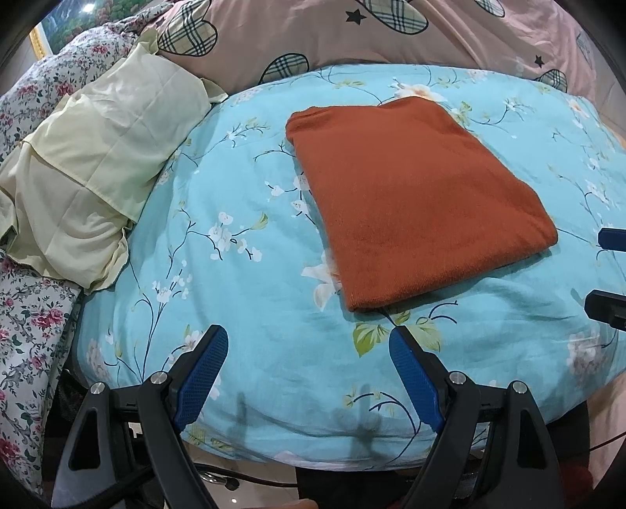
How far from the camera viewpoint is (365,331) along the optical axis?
7.50 inches

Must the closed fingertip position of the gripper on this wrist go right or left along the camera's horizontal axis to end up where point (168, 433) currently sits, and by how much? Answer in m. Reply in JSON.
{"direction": "left", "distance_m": 0.040}

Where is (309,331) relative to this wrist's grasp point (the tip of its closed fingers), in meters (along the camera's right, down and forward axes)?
(0.000, 0.021, 0.073)

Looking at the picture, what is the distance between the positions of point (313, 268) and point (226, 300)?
9.8 centimetres

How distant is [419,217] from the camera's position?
0.204m

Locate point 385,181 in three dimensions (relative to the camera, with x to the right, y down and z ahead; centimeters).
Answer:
(7.9, -8.7, 23.3)

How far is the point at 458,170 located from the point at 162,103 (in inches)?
21.48

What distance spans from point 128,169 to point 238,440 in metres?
0.437

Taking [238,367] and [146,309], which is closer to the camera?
[238,367]

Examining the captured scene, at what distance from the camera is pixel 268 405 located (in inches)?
7.09

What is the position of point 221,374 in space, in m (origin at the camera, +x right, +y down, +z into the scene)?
(-0.082, 0.101, 0.202)

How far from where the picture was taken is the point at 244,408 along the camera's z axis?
0.183 m

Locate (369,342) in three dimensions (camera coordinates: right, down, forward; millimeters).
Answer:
(49, 62, 185)

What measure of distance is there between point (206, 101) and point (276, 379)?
657mm

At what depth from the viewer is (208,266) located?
27.7cm

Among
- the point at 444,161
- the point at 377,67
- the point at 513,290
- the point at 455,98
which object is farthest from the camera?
the point at 377,67

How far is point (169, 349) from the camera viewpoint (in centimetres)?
22.7

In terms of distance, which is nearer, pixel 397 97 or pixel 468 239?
pixel 468 239

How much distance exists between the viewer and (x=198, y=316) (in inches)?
9.54

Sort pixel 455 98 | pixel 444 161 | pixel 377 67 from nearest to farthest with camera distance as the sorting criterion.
pixel 444 161 < pixel 455 98 < pixel 377 67

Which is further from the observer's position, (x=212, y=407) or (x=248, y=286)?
(x=248, y=286)

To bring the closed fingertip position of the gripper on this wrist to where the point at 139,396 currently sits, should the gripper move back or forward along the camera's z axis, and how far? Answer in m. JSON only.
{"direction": "back", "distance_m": 0.071}

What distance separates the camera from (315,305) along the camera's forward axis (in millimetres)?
215

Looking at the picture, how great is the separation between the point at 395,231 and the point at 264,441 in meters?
0.219

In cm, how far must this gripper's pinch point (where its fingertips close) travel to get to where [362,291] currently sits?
7.6

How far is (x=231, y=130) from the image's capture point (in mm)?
440
